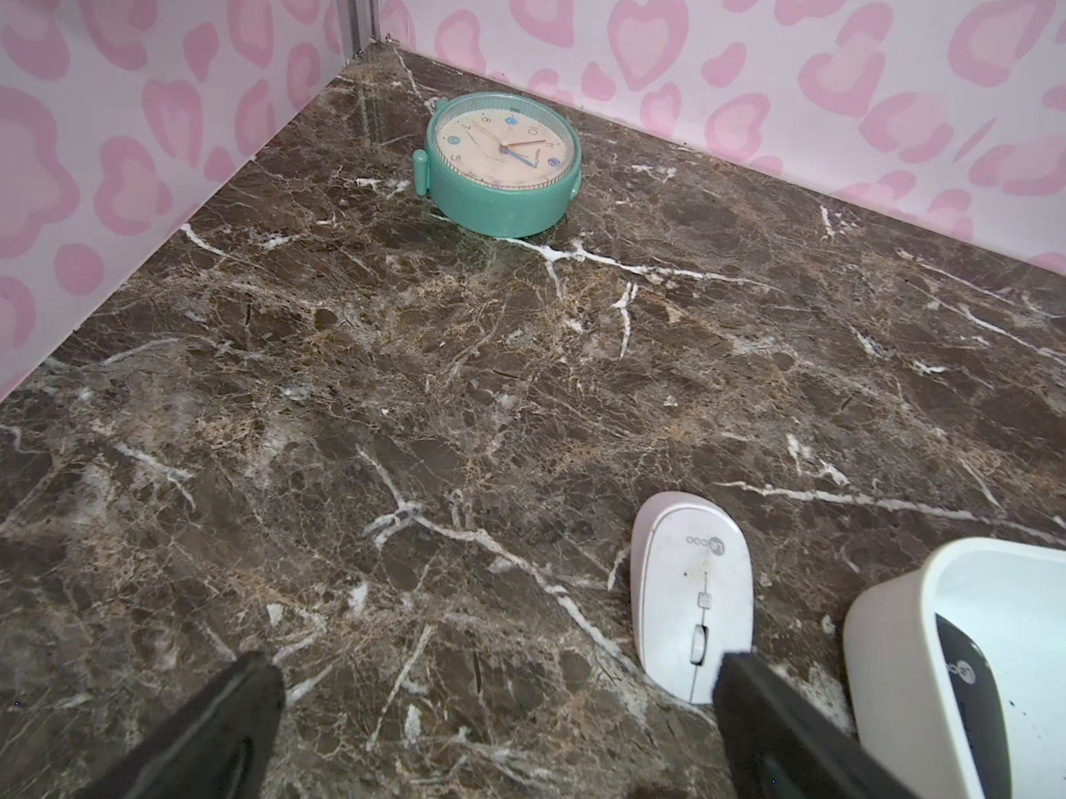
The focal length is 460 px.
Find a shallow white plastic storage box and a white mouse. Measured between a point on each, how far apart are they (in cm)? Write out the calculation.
Shallow white plastic storage box: pixel (883, 682), depth ≈ 21.0 cm
White mouse: pixel (693, 594), depth ≈ 22.5 cm
Difference across the image ≈ 8.7 cm
Depth difference = 22.5 - 21.0 = 1.5 cm
Total distance = sqrt(difference across the image^2 + depth difference^2) = sqrt(8.7^2 + 1.5^2) = 8.8 cm
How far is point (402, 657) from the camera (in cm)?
22.3
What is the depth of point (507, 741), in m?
0.212
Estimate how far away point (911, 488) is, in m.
0.300
